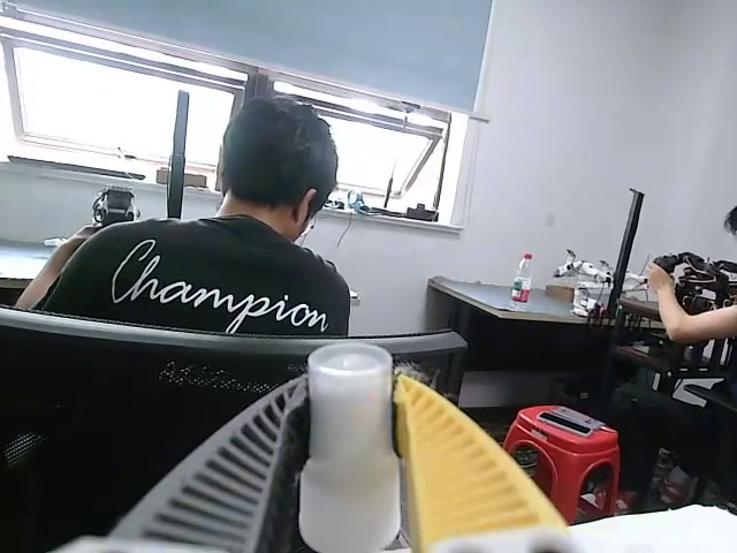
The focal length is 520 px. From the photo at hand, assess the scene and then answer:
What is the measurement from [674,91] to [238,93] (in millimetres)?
2052

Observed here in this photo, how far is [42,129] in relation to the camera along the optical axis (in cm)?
177.5

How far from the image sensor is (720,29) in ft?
8.213

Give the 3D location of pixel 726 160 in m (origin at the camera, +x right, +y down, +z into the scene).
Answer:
(1.831, -0.547, 2.601)

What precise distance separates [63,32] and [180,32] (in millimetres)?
359

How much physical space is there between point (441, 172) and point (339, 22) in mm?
756

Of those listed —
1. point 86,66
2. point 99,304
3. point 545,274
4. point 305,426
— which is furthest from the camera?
point 545,274

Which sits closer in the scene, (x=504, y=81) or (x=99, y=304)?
(x=99, y=304)

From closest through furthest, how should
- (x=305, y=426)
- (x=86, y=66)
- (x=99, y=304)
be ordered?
(x=305, y=426), (x=99, y=304), (x=86, y=66)

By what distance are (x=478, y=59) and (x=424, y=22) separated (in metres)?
0.275

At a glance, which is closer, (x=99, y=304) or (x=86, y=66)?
(x=99, y=304)

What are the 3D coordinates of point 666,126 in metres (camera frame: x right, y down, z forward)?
(1.489, -0.697, 2.533)

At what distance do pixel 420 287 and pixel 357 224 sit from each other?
0.404 metres

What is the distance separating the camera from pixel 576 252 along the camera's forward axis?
2.503m

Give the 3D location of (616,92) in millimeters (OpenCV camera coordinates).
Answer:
(1206, -827, 2444)

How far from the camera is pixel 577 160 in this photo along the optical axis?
2.442m

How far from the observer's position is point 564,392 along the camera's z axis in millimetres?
1993

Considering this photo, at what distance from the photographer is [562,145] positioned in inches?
94.70

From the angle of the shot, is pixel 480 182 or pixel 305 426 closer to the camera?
pixel 305 426

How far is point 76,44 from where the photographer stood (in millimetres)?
1718

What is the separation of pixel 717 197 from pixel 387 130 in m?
1.746

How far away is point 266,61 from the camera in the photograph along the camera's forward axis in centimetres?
185.9

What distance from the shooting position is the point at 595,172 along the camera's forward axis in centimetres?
248.0
